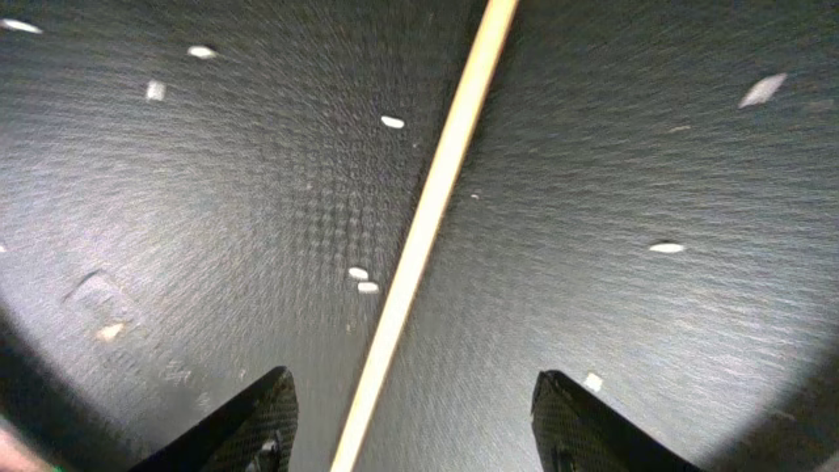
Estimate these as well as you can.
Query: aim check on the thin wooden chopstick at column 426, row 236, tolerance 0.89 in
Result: Yes
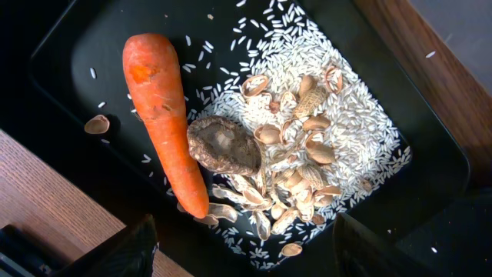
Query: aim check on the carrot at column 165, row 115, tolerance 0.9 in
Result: No
